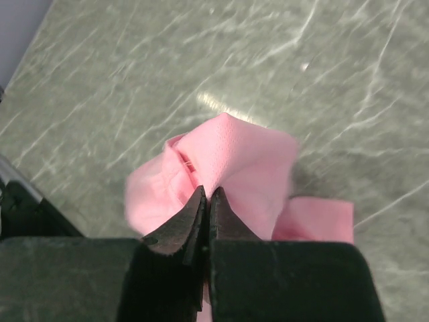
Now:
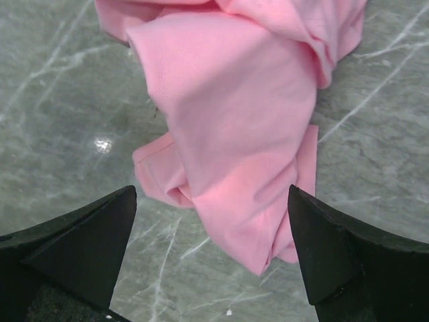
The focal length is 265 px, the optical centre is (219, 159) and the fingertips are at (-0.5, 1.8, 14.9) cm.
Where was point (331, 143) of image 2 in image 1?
[385, 218]
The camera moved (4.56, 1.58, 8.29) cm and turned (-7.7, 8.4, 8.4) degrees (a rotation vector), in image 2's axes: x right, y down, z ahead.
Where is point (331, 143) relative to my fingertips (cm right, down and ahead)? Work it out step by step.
Match in image 1: (385, 218)
Lens distortion: small
Without the rotation = (385, 218) rotated by (7.7, -8.4, -8.4) degrees = (337, 159)
Disparity in y = 159 - 143 = 16 px
Pixels from centre = 159 - 159 = 0 px
Depth = (focal length · move down - pixels from centre · move ahead) / disparity = (265 · 1.58 - 0 · 8.29) / 16 = (418.7 - 0) / 16 = 418.7 / 16 = 26.2 cm
Right of the camera = (x - centre x) · depth / focal length = (331 - 219) · 26.2 / 265 = 11.1 cm
Down from the camera = (y - centre y) · depth / focal length = (143 - 159) · 26.2 / 265 = -1.6 cm
Offset = (right, down, depth) - fingertips = (11.1, -1.6, 26.2) - (-0.5, 1.8, 14.9) = (11.6, -3.4, 11.3) cm
Between the fingers? no
